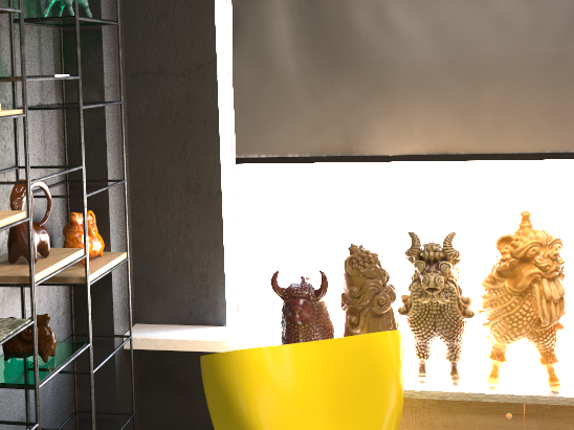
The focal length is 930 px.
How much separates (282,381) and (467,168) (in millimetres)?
1805

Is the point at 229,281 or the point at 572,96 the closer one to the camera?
the point at 572,96

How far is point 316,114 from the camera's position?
13.5ft

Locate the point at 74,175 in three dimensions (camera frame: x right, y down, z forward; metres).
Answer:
(-0.92, -0.17, 4.00)

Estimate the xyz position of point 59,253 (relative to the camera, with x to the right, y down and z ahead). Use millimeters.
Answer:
(-833, 144, 3380)

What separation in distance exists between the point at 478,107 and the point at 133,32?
5.12 ft

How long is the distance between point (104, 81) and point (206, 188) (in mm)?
695

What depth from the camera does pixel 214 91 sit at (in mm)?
4149

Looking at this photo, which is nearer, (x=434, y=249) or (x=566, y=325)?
(x=434, y=249)

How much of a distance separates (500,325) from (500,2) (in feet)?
4.46

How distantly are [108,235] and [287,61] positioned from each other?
3.60 feet

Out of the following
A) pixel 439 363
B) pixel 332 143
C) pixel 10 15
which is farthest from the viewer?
pixel 332 143

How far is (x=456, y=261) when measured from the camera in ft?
11.5

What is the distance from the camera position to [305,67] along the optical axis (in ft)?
13.4

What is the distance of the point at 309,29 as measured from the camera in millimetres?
4055

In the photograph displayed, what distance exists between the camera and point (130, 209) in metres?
4.29

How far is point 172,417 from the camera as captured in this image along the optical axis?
4422 mm

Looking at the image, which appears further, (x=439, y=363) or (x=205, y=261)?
(x=205, y=261)

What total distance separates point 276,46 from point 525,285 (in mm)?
1480

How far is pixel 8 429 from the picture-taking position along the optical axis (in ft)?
11.4

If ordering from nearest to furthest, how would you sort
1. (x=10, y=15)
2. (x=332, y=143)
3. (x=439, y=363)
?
1. (x=10, y=15)
2. (x=439, y=363)
3. (x=332, y=143)

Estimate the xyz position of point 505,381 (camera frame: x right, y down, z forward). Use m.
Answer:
(0.80, 0.61, 3.65)

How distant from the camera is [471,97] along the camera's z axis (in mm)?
3992
